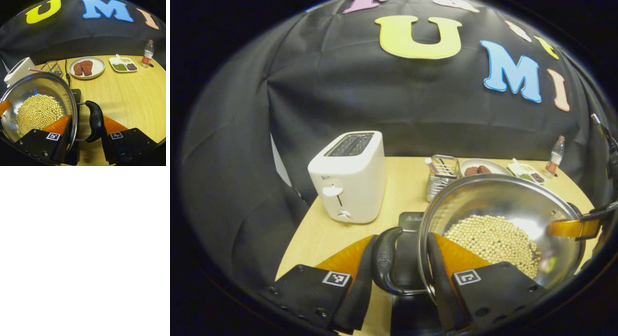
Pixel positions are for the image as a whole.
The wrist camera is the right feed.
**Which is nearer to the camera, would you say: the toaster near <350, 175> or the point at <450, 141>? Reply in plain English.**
The toaster near <350, 175> is closest.

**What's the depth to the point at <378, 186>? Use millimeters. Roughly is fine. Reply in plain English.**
Around 349 mm.

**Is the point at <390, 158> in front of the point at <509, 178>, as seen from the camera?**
nope

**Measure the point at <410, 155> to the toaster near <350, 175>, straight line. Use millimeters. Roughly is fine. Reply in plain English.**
Estimated: 424 mm.

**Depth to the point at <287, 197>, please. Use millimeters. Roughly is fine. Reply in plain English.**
I'd say 611 mm.

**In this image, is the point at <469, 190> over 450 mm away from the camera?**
nope

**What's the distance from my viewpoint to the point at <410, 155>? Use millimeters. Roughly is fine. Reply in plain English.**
It's roughly 637 mm from the lens.

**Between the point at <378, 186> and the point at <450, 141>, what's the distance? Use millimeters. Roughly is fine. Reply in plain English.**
roughly 396 mm

